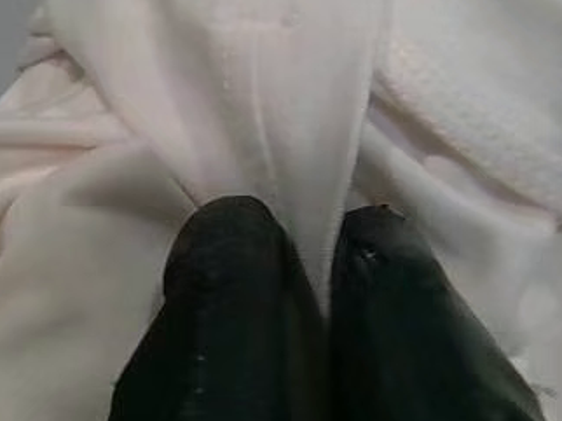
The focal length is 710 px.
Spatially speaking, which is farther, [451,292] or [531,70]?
[531,70]

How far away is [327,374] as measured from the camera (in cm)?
7.6

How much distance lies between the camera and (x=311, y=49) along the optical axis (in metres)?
0.096

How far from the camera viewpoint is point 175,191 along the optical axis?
0.100 meters

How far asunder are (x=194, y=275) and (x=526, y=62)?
2.31 inches

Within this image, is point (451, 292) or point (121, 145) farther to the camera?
point (121, 145)

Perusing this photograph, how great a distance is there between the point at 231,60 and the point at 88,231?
34 millimetres

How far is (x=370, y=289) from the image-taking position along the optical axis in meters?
0.074

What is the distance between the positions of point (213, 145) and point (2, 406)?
49 millimetres

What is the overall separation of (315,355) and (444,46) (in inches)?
1.92

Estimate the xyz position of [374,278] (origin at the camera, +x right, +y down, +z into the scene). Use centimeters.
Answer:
(1.0, 0.7, 7.5)

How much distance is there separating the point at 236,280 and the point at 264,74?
0.035 metres

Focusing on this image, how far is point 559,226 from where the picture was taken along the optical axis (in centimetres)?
10.0

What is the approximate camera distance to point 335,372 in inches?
2.92

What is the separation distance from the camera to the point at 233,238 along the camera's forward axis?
0.079 m

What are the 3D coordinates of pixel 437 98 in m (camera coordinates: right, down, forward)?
(0.021, -0.015, 0.097)

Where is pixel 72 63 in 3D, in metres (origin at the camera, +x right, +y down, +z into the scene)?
(-0.036, -0.025, 0.121)

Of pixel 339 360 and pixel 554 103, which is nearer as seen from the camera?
pixel 339 360

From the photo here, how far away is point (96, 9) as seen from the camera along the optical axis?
11.4 cm

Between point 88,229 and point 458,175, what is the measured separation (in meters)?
0.055

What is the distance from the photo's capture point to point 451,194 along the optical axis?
0.316 feet
